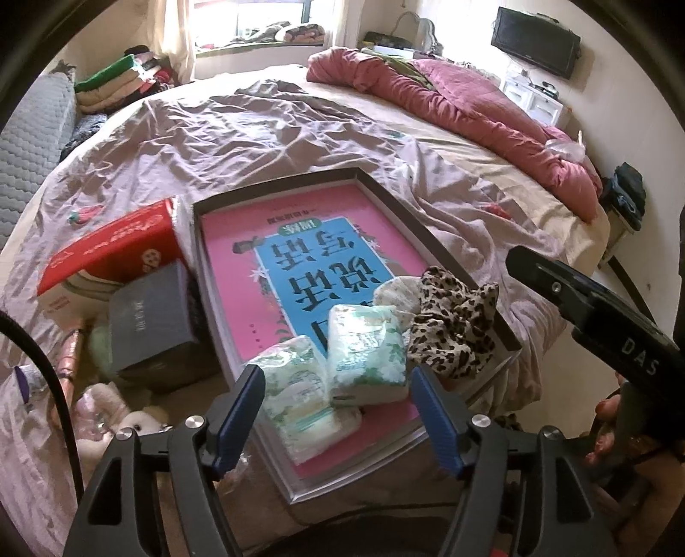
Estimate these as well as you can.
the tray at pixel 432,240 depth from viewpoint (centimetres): 26.2
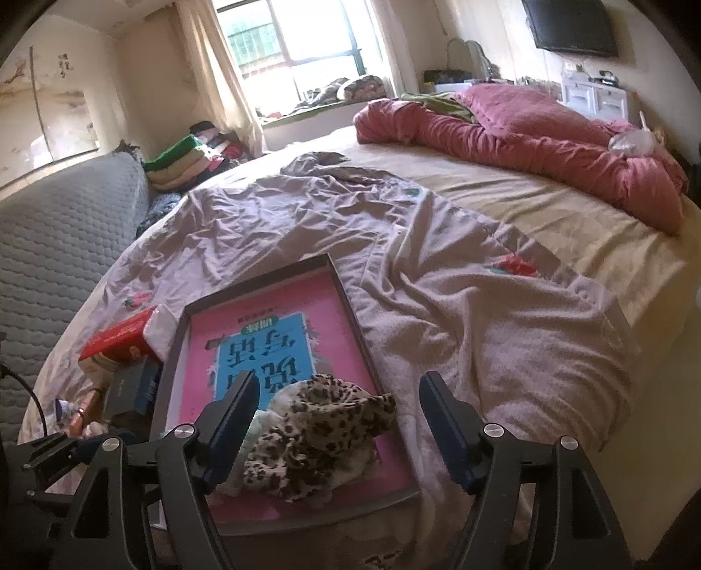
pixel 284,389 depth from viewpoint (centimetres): 22.3
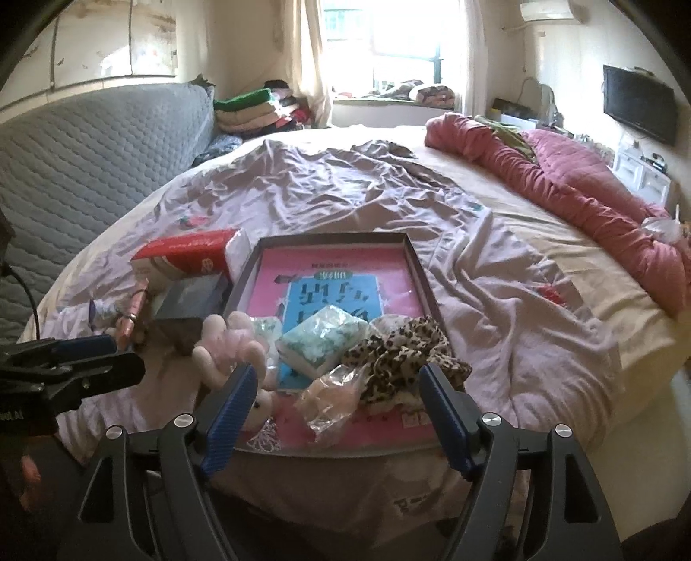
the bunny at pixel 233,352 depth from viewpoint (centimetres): 19.8
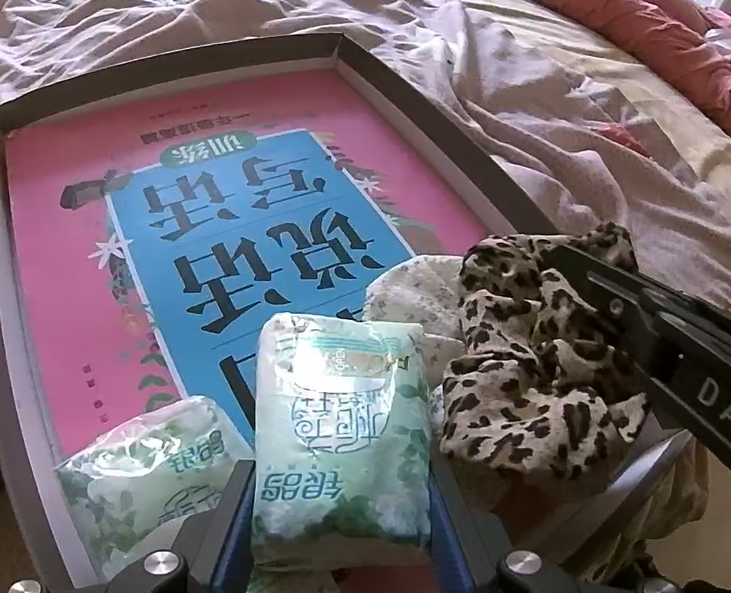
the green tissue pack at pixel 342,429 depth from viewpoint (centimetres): 11.2
